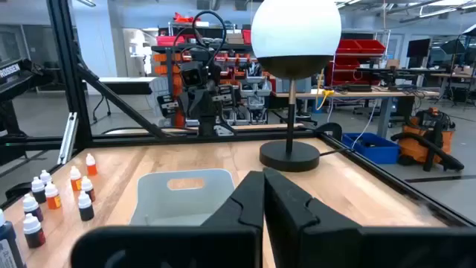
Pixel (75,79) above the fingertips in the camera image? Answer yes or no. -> Yes.
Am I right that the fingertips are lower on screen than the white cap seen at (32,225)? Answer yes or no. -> No.
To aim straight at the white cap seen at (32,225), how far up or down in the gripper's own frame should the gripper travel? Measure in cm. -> down by 17.3
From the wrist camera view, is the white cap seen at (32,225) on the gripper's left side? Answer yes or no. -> Yes.
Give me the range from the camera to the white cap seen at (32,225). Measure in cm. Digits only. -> 32.2
